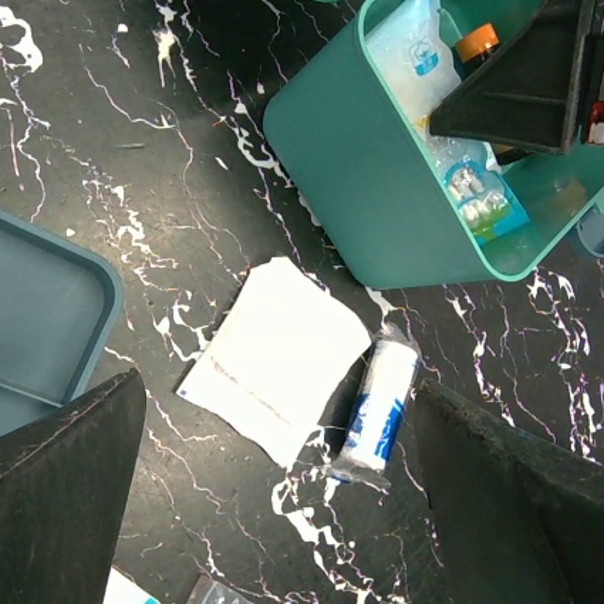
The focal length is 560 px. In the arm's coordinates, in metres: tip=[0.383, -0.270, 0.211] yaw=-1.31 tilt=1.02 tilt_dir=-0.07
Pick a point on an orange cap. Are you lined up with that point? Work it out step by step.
Orange cap: pixel (481, 40)
Where the gripper would land if lowered straight down: (126, 369)
Error right in the picture ≈ 0.236 m
Error up in the picture ≈ 0.236 m
Picture right, in the arm's axes = (cos(yaw), sin(yaw)) = (cos(-1.31), sin(-1.31)) = (0.258, -0.966)
Picture up, in the arm's axes = (-sin(yaw), cos(yaw)) = (0.966, 0.258)
Move = error right * picture right + error up * picture up = 0.236 * (0.258, -0.966) + 0.236 * (0.966, 0.258) = (0.289, -0.167) m
Target = tip + move = (0.383, -0.270) + (0.289, -0.167) = (0.672, -0.437) m
Length of the move = sqrt(0.289^2 + (-0.167)^2) = 0.334 m
Lined up (within 0.02 m)? 0.334 >= 0.02, so no
